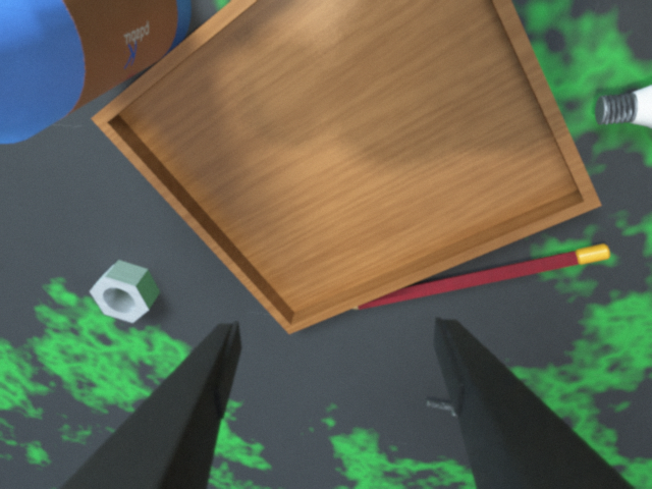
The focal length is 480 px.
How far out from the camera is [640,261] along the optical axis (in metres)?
0.246

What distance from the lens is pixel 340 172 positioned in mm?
238

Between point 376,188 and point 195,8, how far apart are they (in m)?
0.115

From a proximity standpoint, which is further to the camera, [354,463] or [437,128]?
[354,463]

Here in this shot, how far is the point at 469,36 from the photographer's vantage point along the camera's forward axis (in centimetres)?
19.5

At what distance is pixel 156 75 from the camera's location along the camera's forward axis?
0.694 ft

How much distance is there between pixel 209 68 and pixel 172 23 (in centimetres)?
2.8

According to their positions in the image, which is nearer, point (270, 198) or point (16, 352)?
point (270, 198)

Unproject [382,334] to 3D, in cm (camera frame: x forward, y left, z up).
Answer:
(30.1, -3.5, -5.6)

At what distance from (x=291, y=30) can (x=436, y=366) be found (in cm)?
21.7

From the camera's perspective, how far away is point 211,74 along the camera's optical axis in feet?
0.719

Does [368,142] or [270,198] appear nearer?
[368,142]

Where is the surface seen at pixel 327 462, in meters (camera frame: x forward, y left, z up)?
(0.390, -0.001, -0.176)

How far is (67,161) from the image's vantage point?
261 millimetres

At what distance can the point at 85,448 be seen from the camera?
0.433 m

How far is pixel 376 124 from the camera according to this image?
0.726 feet

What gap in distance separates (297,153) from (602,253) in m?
0.158
